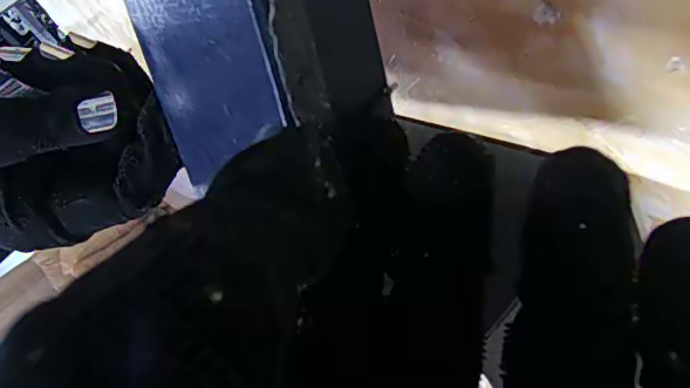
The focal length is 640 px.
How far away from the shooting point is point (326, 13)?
0.433 ft

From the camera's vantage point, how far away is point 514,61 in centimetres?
20.2

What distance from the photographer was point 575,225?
11.2 cm

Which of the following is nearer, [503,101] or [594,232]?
[594,232]

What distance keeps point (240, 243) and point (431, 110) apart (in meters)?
0.194

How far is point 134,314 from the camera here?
6.8 cm

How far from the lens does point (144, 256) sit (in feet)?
0.248

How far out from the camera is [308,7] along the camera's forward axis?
13.0 cm

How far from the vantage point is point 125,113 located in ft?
0.843

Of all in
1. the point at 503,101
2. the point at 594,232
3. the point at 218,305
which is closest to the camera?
the point at 218,305

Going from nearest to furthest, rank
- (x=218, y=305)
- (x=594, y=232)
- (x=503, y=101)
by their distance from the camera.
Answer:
(x=218, y=305), (x=594, y=232), (x=503, y=101)

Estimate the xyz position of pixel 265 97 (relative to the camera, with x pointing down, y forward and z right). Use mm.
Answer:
(-21, 139, -17)

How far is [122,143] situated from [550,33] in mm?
169

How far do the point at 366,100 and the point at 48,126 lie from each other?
0.161 metres

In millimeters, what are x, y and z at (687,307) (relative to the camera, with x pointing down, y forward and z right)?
(20, 108, 59)

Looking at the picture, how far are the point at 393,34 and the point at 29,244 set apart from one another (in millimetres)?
174

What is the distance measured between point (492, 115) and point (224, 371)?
0.185 meters

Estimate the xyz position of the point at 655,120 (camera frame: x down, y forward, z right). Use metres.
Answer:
(-0.020, 0.174, 0.086)

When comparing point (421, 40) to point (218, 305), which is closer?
point (218, 305)

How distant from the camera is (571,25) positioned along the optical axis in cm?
17.3

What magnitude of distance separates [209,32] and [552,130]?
119mm

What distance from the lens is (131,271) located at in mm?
73
